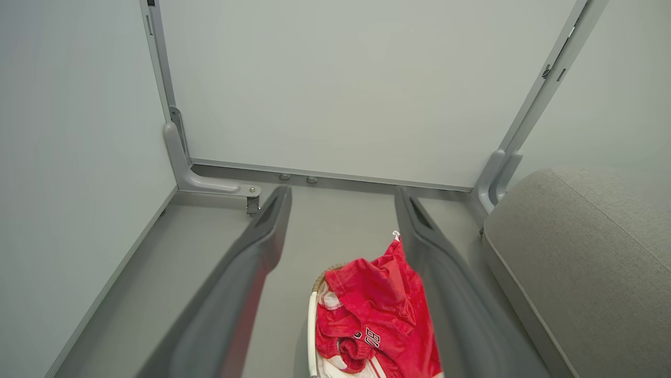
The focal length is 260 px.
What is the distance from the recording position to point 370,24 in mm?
586

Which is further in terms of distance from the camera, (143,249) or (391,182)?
(391,182)

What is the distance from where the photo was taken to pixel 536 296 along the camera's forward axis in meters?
0.505

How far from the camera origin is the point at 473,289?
0.065 meters

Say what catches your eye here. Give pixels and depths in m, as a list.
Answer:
- clothing [385, 314]: 0.450 m

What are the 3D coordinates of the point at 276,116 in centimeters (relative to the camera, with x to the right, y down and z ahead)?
(-17.1, -23.3, 70.7)

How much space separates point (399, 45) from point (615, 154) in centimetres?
89.7

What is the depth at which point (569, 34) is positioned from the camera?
0.617 metres

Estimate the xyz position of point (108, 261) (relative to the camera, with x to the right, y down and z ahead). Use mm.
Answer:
(-415, 111, 439)

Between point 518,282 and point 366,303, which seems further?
point 518,282

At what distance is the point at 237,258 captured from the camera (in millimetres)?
77

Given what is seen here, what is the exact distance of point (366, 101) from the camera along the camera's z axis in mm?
697

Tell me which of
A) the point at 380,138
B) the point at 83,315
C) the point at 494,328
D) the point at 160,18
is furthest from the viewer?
the point at 380,138

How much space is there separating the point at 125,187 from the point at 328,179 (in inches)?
23.64

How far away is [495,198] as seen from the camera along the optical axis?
881mm

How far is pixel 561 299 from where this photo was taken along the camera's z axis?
0.454 meters

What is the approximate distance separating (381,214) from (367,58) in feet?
1.523

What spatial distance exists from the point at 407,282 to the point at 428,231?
1.433 feet
